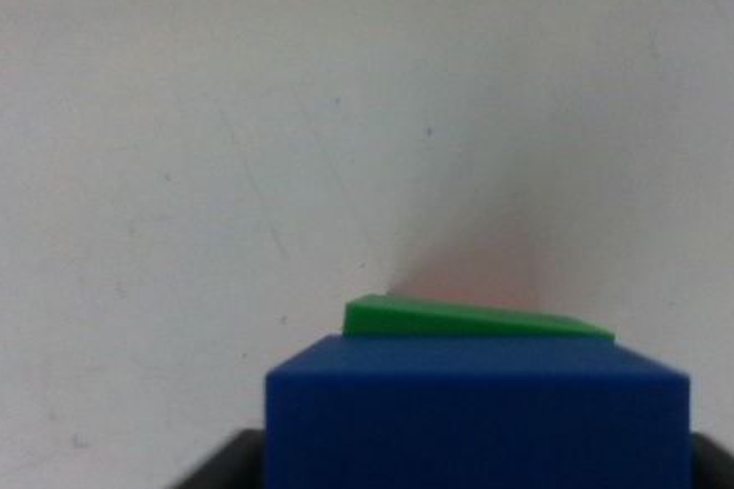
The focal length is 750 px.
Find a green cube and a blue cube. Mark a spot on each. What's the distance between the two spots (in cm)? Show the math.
Green cube: at (472, 319), depth ~ 21.4 cm
Blue cube: at (475, 479), depth ~ 10.6 cm
Offset in the image plane ~ 2.1 cm
Depth offset = 21.4 - 10.6 = 10.8 cm
Distance = sqrt(offset in the image plane**2 + depth offset**2) = sqrt(2.1**2 + 10.8**2) = 11.0 cm
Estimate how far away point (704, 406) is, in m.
0.235
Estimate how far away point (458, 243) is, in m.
0.234
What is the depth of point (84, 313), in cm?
22.9
